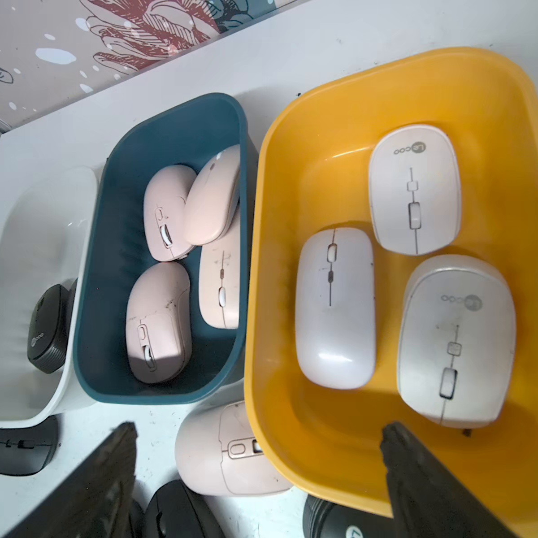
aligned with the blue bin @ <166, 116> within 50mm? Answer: no
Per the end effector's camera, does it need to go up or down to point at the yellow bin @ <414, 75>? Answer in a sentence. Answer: Go up.
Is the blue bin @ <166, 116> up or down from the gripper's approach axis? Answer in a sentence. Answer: In the end effector's frame, pointing straight at the blue bin @ <166, 116> requires the gripper to move up.
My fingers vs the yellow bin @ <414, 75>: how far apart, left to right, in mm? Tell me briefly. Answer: Roughly 102mm to the right for the yellow bin @ <414, 75>.
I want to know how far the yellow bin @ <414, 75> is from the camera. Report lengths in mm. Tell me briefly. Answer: Roughly 203mm.
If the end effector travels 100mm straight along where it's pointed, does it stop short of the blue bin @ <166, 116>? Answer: yes
